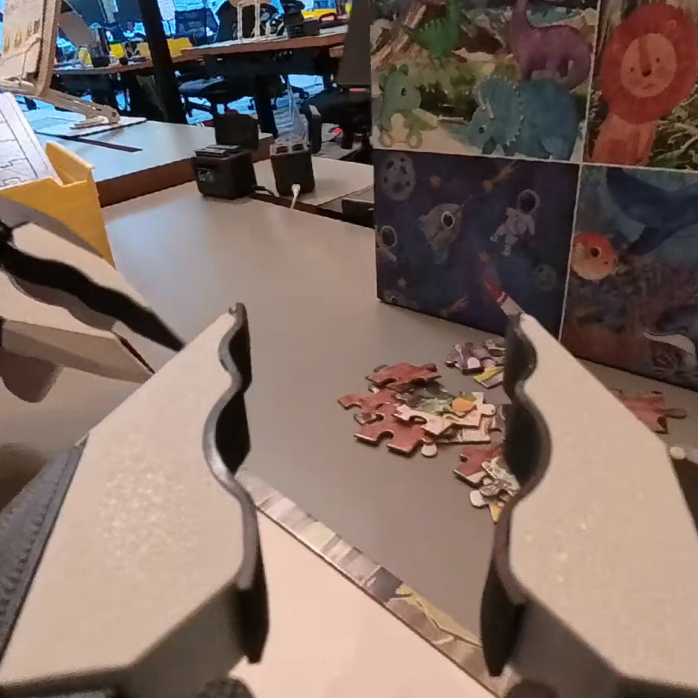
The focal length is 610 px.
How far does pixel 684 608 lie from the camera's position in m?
0.066

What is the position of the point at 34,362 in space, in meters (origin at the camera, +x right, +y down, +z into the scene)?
(-0.146, 0.007, 0.290)

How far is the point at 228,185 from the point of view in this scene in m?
0.764

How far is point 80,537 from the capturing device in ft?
0.255

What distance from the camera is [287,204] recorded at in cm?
73.8

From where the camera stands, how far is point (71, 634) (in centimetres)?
6.6

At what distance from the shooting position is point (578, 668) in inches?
2.51

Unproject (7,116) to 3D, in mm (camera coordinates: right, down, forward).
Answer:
(-368, -249, 686)

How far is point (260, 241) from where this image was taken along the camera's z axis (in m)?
0.618

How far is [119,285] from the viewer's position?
0.305m

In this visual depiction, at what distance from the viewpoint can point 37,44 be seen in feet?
3.733
